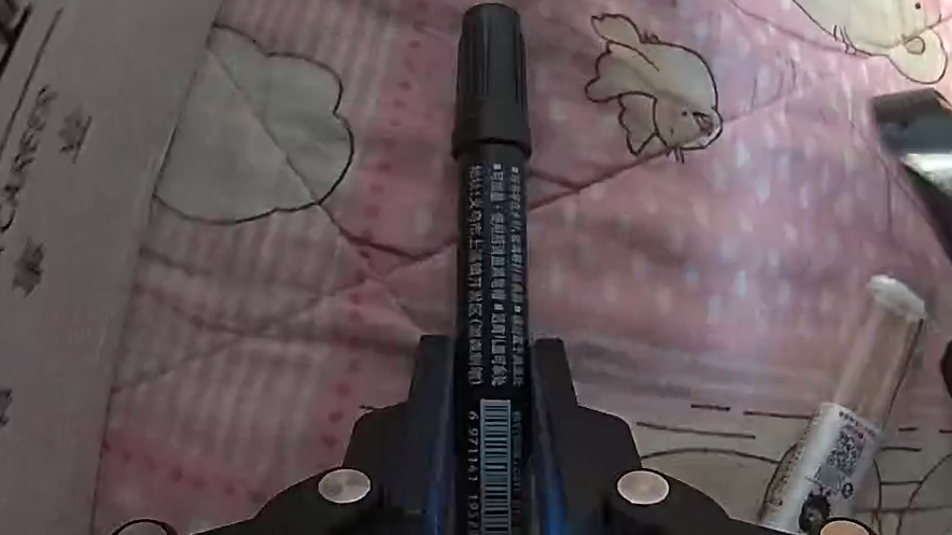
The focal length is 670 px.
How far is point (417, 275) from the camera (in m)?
0.130
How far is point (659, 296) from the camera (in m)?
0.134
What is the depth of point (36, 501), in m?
0.081
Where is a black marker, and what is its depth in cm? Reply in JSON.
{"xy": [491, 131], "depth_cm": 12.9}
